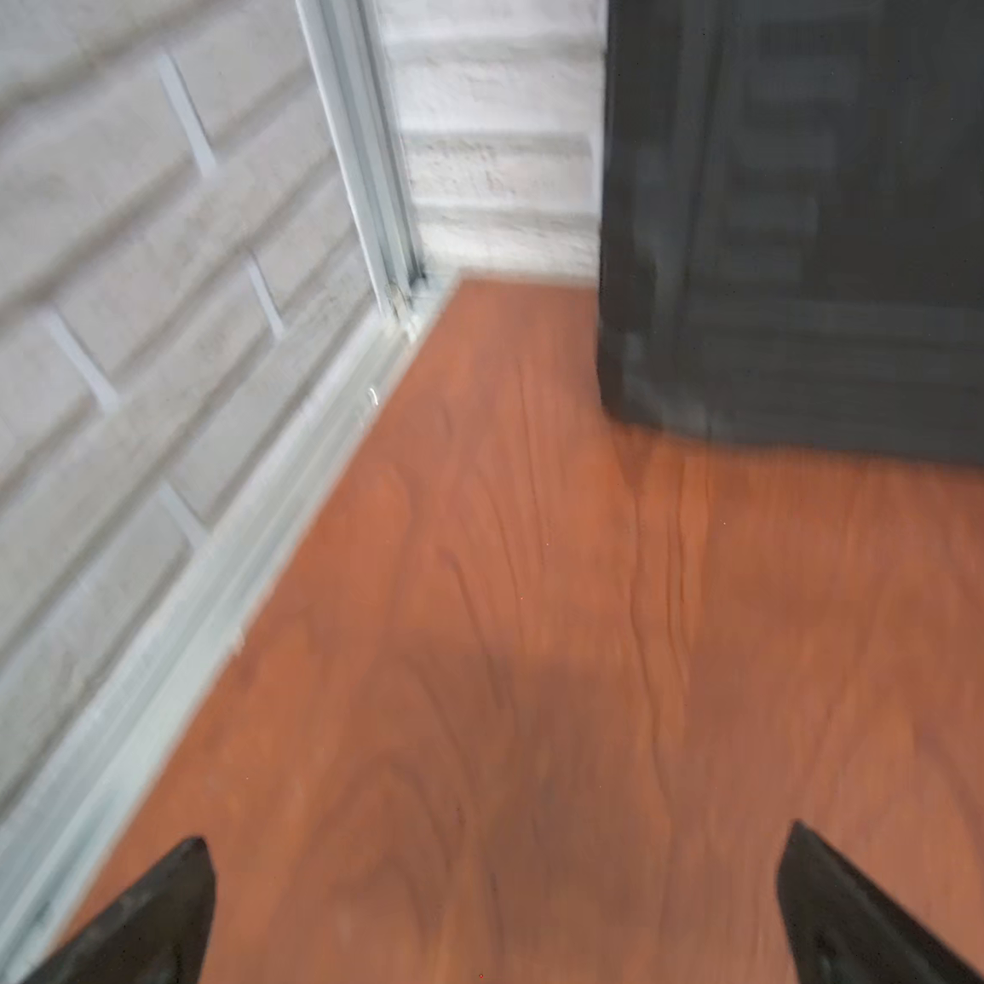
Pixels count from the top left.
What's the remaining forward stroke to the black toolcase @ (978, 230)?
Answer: 13.5cm from the fingertips.
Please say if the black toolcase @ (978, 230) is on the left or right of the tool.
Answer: It's right for the black toolcase @ (978, 230).
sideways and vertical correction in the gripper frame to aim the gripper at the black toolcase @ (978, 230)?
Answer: Shift 14.8cm right and 8.3cm up.
